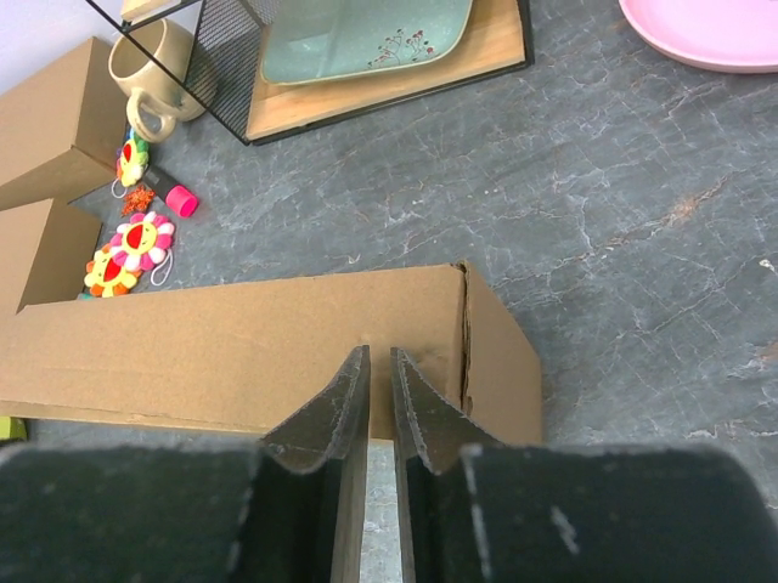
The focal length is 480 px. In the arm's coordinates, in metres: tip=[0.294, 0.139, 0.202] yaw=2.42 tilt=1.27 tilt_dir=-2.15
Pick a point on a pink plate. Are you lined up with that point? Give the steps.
Pink plate: at (717, 35)
Spot straight below the gripper: (384, 361)
Offset right in the image ≈ 0.172 m
Offset up in the image ≈ 0.248 m
Image right, in the arm's axes = (cos(yaw), sin(yaw)) = (cos(2.42), sin(2.42)) = (-0.751, 0.661)
Image up, in the arm's axes = (-sin(yaw), cos(yaw)) = (-0.661, -0.751)
Move = offset right × image right + offset up × image up = 0.172 × (-0.751, 0.661) + 0.248 × (-0.661, -0.751) = (-0.293, -0.073) m
Target = tip + move = (0.294, 0.139) + (-0.293, -0.073) = (0.001, 0.066) m
Length of the move = √((-0.293)² + (-0.073)²) = 0.302 m
Lined up (within 0.02 m)? 0.302 ≥ 0.02, so no
